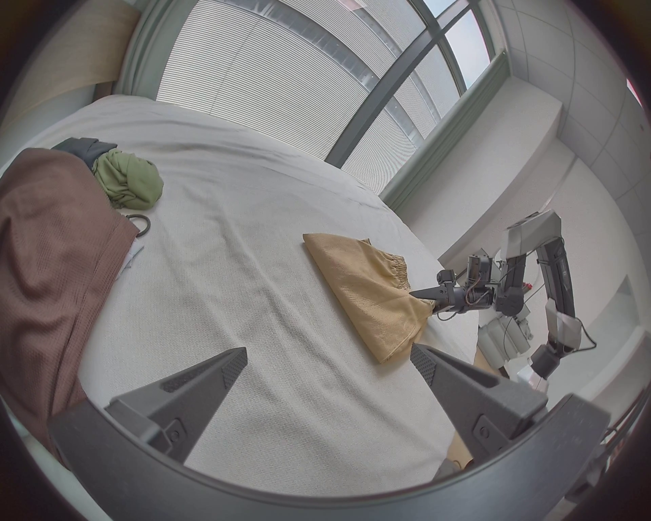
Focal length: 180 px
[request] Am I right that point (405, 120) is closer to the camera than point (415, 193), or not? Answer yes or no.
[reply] yes
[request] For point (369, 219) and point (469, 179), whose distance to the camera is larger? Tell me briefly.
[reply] Looking at point (369, 219) and point (469, 179), the one further back is point (469, 179).
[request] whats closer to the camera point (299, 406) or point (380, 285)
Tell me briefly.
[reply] Looking at point (299, 406) and point (380, 285), what sits nearer the lens is point (299, 406).
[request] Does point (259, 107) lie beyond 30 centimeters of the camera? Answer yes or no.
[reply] yes
